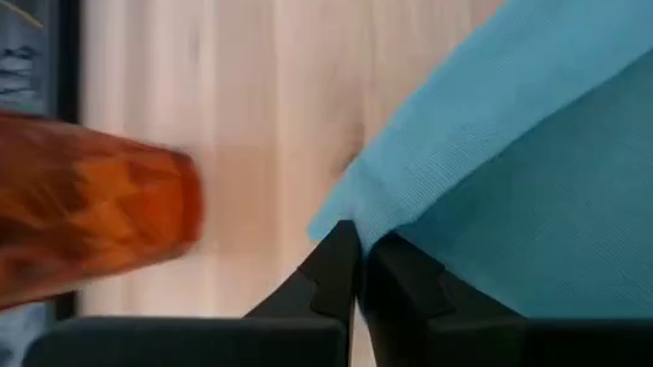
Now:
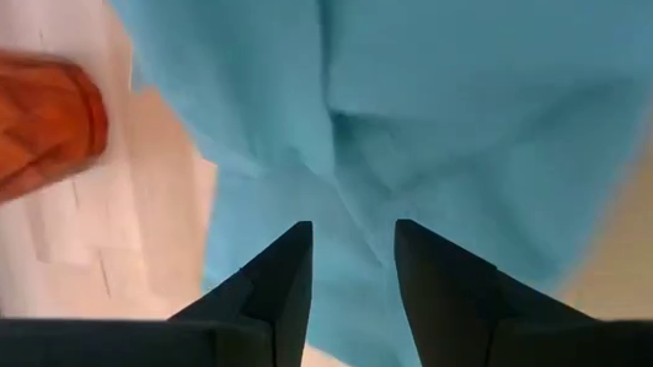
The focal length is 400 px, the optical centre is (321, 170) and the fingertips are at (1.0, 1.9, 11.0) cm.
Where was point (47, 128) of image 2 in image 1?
[150, 207]
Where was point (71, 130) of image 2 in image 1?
[169, 213]
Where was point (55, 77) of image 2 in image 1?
[165, 162]
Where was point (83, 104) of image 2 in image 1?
[181, 191]
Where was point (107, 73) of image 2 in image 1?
[210, 164]
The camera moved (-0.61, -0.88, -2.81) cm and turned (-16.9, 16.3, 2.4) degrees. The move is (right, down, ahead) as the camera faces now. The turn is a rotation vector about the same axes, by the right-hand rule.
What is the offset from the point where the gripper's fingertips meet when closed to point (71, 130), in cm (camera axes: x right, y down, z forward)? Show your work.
Match in image 1: (169, 213)
Lens distortion: small
With the camera's turn undone = (169, 213) rotated by (16.9, -16.3, -2.4) degrees = (15, 101)
Parallax in x = 15 - 71 = -56 px
Pixels from centre = 15 - 321 = -306 px
Depth = (focal length * move right - pixels from centre * move ahead) / parallax = (400 * (-0.61) - (-306) * (-2.81)) / (-56) = (-244 - 859.86) / (-56) = -1103.86 / (-56) = 19.7 cm
Right of the camera: about -12.5 cm
Down from the camera: about -2.0 cm
From the fingertips = (right, down, depth) - fingertips = (-12.5, -2.0, 19.7) - (1.0, 1.9, 11.0) = (-13.5, -3.9, 8.7) cm
Between the fingers? no
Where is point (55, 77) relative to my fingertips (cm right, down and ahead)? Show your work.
Match in image 1: (165, 162)
Lens distortion: small
With the camera's turn undone = (165, 162) rotated by (16.9, -16.3, -2.4) degrees = (-5, 37)
Parallax in x = -5 - 55 = -60 px
Pixels from centre = -5 - 321 = -326 px
Depth = (focal length * move right - pixels from centre * move ahead) / parallax = (400 * (-0.61) - (-326) * (-2.81)) / (-60) = (-244 - 916.06) / (-60) = -1160.06 / (-60) = 19.3 cm
Right of the camera: about -13.0 cm
Down from the camera: about -4.5 cm
From the fingertips = (right, down, depth) - fingertips = (-13.0, -4.5, 19.3) - (1.0, 1.9, 11.0) = (-14.0, -6.4, 8.3) cm
Between the fingers? no
